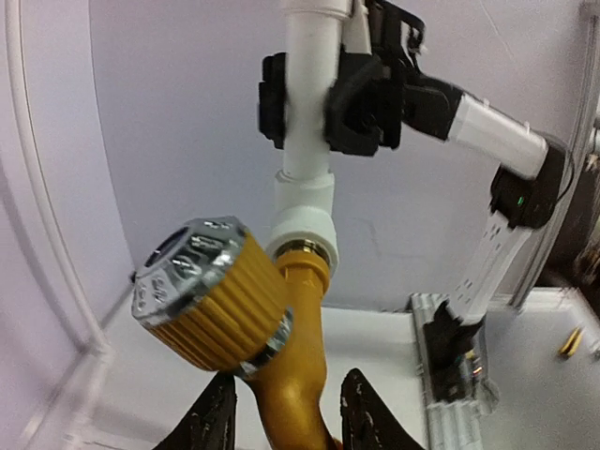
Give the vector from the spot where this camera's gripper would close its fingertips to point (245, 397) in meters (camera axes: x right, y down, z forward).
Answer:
(-0.086, 0.277, 0.428)

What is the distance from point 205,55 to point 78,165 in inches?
14.09

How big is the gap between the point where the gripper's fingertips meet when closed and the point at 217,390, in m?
0.03

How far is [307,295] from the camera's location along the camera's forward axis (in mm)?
126

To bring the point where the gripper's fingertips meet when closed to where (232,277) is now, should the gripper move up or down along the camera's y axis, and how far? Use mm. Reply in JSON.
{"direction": "up", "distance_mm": 38}

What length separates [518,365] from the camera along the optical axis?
0.53 meters

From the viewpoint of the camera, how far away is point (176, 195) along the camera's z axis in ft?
2.27

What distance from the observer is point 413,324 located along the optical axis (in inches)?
26.75

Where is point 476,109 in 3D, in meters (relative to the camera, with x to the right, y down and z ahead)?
(0.194, -0.116, 0.284)

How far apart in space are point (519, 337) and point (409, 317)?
29.1 cm

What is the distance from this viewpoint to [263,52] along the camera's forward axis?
0.51m

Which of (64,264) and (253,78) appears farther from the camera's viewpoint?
(253,78)

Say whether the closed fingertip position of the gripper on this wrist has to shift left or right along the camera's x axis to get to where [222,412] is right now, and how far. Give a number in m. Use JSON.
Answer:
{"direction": "left", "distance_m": 0.019}

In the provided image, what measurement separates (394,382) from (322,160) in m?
0.55

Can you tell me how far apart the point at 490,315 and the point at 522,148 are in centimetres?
52.7

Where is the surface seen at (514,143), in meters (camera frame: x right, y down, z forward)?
(0.263, -0.089, 0.308)

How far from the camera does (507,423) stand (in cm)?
41.8

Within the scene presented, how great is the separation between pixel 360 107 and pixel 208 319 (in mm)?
168

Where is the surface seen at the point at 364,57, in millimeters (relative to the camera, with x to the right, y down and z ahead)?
(43, -96, 170)

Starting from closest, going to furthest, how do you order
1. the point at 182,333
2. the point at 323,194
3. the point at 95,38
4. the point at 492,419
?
the point at 182,333
the point at 323,194
the point at 492,419
the point at 95,38

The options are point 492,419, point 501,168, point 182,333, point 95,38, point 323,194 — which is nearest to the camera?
point 182,333

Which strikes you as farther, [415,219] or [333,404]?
[415,219]

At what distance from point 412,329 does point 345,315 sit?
16.2cm

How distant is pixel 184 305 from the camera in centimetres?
6.9

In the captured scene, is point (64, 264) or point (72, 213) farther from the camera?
point (72, 213)

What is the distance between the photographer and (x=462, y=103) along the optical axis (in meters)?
0.28

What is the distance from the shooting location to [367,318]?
0.70 m
